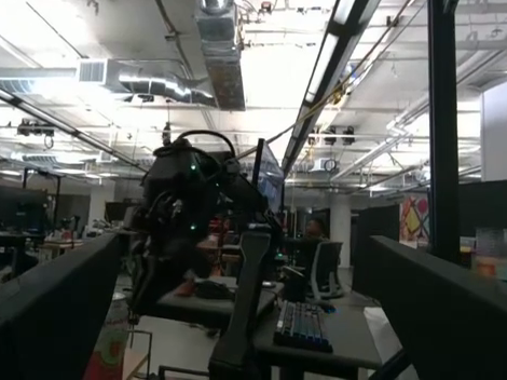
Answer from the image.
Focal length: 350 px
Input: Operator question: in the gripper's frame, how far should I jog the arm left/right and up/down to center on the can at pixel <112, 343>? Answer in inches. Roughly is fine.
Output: 6 in left, 12 in down
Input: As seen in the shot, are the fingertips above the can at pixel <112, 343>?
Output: yes
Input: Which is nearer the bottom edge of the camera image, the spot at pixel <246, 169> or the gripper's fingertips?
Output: the gripper's fingertips
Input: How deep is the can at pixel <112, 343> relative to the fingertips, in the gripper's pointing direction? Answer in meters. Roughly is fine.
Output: 0.28 m
